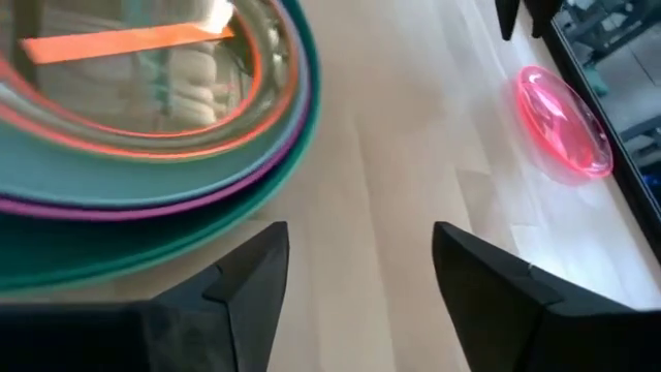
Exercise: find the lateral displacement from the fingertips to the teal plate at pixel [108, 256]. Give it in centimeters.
left by 8.9 centimeters
